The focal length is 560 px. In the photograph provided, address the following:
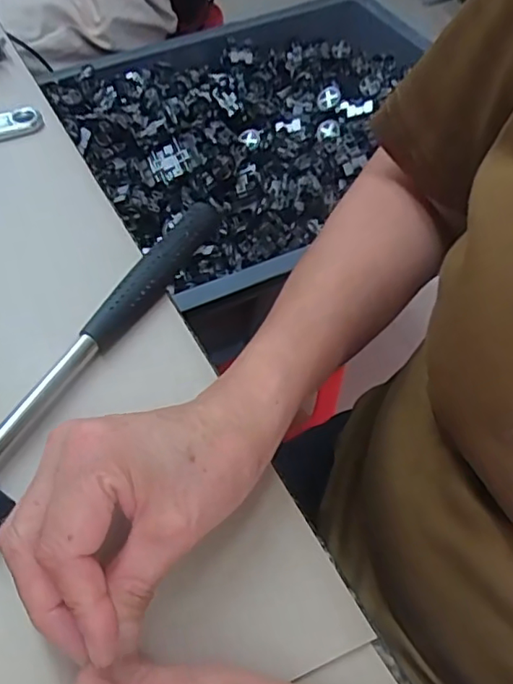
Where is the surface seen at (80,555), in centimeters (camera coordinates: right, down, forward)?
(-6.3, 7.5, 17.8)

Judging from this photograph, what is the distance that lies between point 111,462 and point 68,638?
0.235 feet

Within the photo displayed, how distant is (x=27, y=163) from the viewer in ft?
1.386

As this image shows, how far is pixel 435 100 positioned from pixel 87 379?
21.9 cm

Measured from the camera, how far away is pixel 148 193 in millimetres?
600

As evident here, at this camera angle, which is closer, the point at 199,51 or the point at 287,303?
the point at 287,303

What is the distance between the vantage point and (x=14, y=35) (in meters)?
0.824

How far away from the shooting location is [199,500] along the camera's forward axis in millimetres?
203

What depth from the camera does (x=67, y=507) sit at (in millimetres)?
181

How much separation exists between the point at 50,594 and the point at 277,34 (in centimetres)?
83.0

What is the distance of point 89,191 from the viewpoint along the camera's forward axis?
40.2 cm

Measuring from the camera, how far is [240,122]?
71.2cm

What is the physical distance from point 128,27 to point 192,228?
27.26 inches

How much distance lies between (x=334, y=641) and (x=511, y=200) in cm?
18.5

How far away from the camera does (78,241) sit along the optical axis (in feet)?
1.251

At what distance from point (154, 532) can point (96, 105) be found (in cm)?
60.0

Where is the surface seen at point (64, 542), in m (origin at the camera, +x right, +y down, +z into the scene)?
(-0.068, 0.070, 0.176)

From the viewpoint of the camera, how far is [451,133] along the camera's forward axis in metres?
0.322

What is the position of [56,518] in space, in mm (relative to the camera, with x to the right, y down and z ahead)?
(-72, 63, 180)
